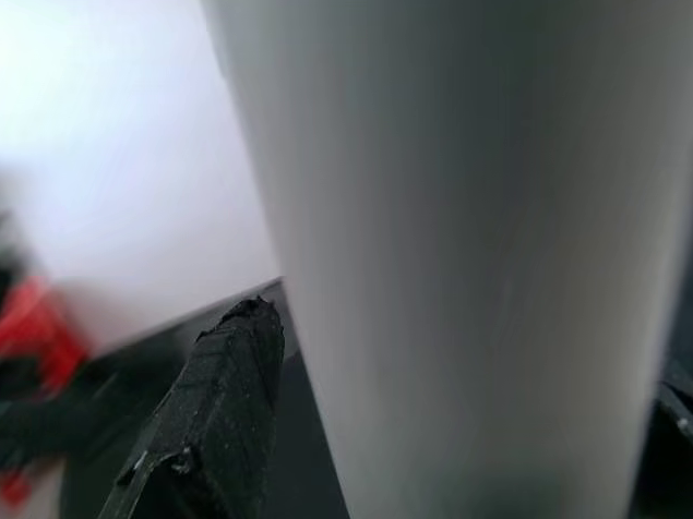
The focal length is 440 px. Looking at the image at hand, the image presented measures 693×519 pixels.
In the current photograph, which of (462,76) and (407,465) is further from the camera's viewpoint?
(407,465)

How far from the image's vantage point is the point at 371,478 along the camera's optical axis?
0.072 m

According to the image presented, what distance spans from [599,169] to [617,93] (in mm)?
22

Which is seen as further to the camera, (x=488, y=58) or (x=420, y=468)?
(x=420, y=468)

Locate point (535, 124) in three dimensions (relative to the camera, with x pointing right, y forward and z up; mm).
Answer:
(19, 45, 14)

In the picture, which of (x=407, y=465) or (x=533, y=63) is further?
(x=407, y=465)

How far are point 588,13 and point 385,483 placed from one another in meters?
0.069

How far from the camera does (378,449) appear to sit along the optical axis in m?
0.069

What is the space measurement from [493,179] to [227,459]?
0.171 feet

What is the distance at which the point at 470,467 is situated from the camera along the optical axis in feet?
0.193

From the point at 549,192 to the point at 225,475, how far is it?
5.6cm

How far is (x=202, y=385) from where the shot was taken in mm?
66

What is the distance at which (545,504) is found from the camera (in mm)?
60

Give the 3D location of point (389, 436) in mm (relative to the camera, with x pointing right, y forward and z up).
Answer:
(6, 66, -26)

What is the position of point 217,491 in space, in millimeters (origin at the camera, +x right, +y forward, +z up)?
(-18, 61, -32)

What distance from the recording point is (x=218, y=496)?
0.199ft

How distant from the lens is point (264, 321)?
86 mm

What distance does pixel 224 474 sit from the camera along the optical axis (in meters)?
0.062

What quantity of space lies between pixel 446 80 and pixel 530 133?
0.034 feet

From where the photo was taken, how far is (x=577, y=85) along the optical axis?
4.7cm
